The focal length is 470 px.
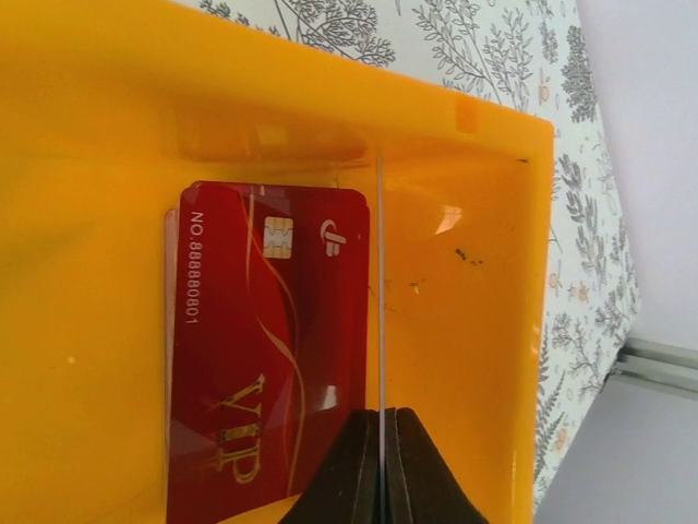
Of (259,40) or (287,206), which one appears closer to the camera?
(259,40)

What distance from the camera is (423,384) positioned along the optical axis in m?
0.14

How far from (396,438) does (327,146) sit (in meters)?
0.06

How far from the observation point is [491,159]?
0.349ft

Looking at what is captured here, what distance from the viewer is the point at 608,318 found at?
327 mm

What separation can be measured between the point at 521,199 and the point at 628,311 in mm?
306

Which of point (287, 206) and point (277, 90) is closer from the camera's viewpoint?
point (277, 90)

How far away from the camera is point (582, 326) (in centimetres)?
30.0

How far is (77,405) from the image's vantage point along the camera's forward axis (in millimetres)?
120

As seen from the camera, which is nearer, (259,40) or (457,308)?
(259,40)

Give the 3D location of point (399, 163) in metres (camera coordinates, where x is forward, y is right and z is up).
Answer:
(0.119, 0.013, 0.025)

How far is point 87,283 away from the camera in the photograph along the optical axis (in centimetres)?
12.0

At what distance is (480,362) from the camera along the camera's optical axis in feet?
0.40

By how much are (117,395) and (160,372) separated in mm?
12

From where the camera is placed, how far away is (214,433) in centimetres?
12.6

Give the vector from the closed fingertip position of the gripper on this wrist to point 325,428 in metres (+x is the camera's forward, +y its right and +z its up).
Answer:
(0.045, -0.015, -0.015)

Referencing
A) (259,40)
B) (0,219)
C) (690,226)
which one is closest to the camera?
(259,40)

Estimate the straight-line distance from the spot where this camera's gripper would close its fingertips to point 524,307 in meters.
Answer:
0.04

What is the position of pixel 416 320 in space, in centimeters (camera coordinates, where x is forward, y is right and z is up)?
(13.6, 2.0, -1.7)

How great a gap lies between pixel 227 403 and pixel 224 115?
0.261ft

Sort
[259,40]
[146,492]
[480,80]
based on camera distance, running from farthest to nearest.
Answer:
[480,80] > [146,492] > [259,40]

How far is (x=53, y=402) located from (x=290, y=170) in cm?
8.3

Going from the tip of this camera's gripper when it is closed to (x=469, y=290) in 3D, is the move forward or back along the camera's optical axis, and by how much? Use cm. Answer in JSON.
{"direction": "forward", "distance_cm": 2.6}

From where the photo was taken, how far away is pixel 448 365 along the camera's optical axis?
12.8 centimetres

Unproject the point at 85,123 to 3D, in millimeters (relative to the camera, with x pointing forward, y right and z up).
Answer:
(84, -46, 24)

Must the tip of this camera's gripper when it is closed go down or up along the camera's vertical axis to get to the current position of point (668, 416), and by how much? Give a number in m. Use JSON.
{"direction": "down", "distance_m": 0.089}
